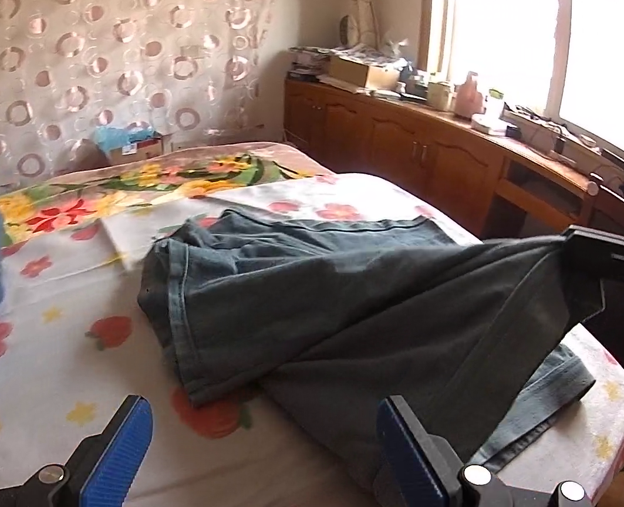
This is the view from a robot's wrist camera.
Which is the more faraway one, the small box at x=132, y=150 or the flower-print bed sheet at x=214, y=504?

The small box, I'd say.

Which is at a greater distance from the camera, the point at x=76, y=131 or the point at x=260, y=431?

Looks like the point at x=76, y=131.

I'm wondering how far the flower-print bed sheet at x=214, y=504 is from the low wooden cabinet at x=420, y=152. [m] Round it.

Approximately 1.7 metres.

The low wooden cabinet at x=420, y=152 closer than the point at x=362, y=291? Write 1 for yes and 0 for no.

0

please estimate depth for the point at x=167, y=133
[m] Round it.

Roughly 2.0 metres from the viewpoint.

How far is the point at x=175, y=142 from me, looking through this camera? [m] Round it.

Maybe 2.1 metres.

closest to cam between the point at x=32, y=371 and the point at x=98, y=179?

The point at x=32, y=371 sits closer.

